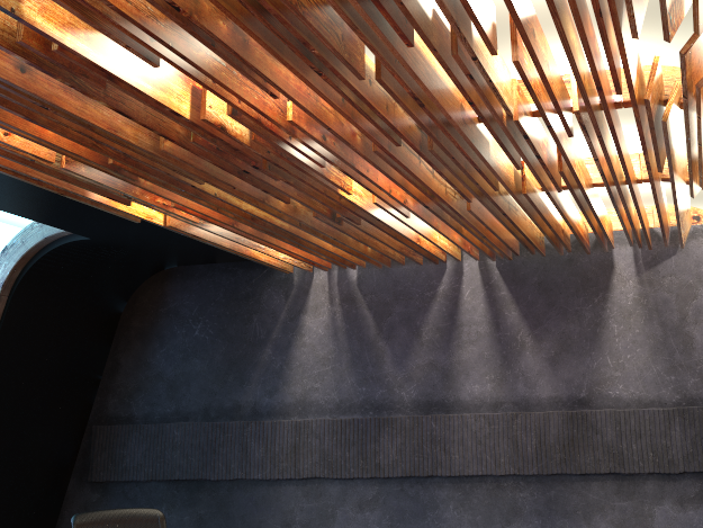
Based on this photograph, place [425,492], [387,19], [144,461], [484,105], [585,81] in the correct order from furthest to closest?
[144,461] > [425,492] > [484,105] > [585,81] > [387,19]

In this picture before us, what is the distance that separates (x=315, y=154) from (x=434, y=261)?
3251 millimetres

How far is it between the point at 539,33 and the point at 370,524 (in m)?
5.32

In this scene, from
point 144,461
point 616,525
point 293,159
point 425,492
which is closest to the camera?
point 293,159

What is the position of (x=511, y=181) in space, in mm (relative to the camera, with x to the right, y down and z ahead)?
(941, -475, 5803)

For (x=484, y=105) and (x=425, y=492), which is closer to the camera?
(x=484, y=105)

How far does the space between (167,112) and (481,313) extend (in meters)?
4.39

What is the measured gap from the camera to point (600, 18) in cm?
328

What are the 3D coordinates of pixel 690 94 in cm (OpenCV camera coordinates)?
(139, -68, 394)

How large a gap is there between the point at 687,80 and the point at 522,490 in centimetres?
474

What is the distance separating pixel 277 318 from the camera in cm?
875

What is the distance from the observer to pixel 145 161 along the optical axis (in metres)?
5.13

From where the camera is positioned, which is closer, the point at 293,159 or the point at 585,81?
the point at 585,81

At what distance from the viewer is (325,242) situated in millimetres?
7598

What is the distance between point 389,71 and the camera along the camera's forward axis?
3802 mm

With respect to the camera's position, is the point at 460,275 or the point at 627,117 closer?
the point at 627,117

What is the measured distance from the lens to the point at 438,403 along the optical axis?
8.18 m

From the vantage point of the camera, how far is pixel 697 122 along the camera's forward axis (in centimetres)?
420

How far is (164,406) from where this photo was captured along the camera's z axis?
8.96m

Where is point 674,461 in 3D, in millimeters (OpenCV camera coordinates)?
(2365, 1418, 7510)

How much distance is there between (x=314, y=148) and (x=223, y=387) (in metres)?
4.32

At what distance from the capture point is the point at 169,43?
3523mm

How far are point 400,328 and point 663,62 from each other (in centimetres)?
360
